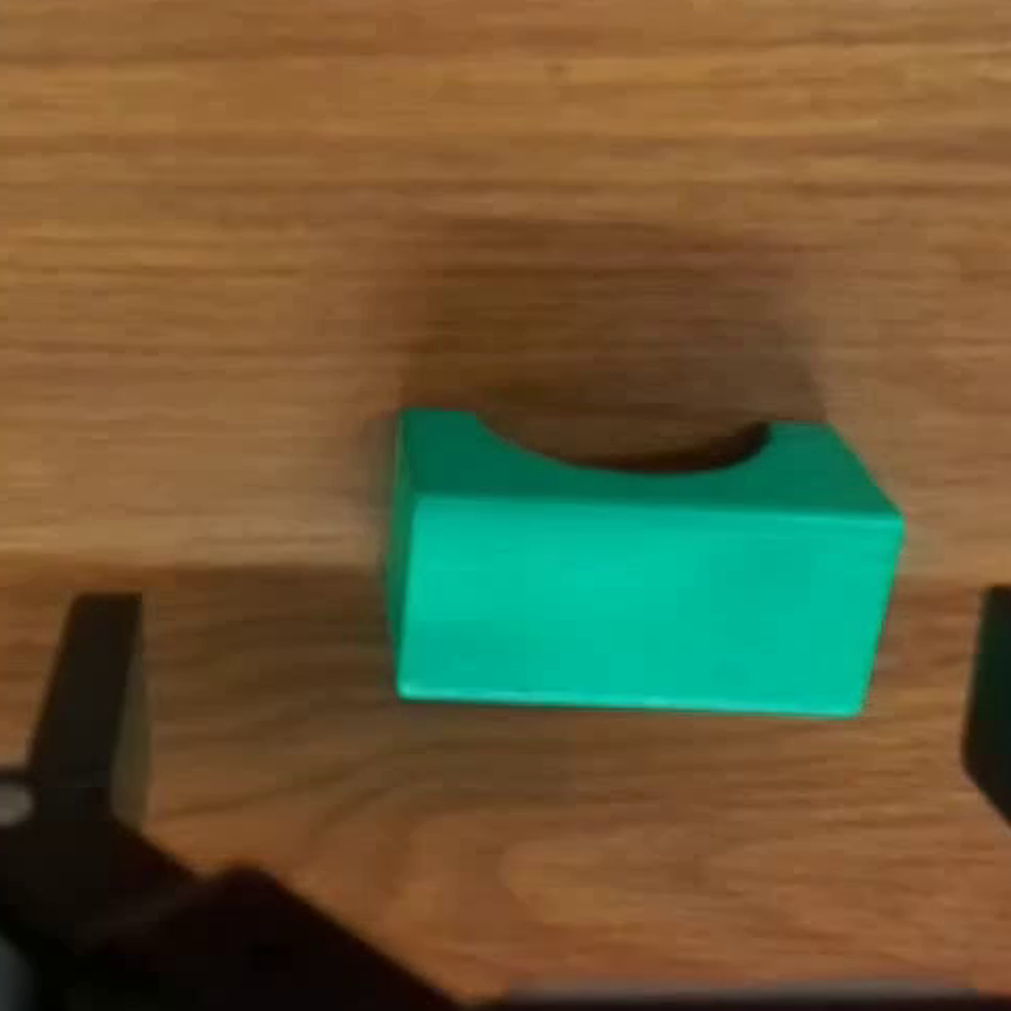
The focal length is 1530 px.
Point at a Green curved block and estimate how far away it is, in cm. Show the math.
Position in the image: (602, 588)
Edges: (637, 706), (647, 474)
Span in the image = √((647 − 637)² + (706 − 474)²) = 232 px
Actual span ≈ 2.9 cm
Distance = focal length × actual span / span in the image = 1530 × 2.9 / 232 = 19.1 cm
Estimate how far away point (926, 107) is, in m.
0.191
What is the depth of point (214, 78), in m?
0.191
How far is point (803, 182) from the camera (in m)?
0.195
